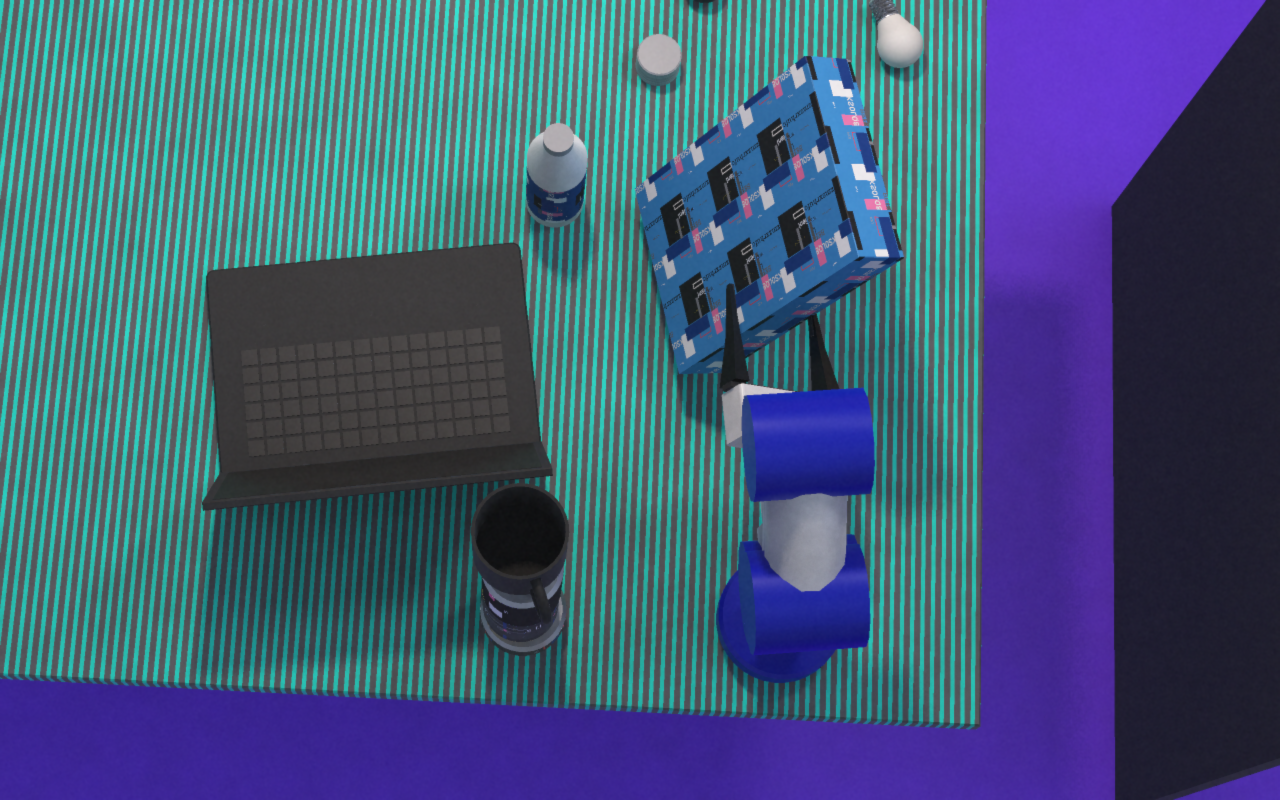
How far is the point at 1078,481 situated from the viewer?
125.26 inches

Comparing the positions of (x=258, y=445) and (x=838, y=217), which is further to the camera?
(x=258, y=445)

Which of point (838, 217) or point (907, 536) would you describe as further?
point (907, 536)

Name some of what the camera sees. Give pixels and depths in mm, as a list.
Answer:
- bulb [895, 35]: 2492 mm
- box [769, 214]: 2249 mm

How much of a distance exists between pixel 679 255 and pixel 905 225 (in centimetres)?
27.1

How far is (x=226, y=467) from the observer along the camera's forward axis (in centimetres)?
237.2

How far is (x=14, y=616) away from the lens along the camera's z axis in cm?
233.5

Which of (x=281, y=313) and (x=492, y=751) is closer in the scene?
(x=281, y=313)

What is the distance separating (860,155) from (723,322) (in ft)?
0.750

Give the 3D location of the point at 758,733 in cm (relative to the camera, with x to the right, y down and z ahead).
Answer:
(15.4, 43.3, 307.3)

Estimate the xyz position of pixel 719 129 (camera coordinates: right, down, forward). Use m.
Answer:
(0.078, -0.264, 2.309)

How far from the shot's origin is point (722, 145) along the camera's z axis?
2.306m

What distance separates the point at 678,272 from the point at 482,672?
443 millimetres

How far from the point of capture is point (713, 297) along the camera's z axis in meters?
2.325

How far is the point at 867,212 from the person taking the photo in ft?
7.121

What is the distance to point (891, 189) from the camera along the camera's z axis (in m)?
2.499

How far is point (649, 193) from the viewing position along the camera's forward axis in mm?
2408

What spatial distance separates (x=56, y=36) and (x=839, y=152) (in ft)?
2.854
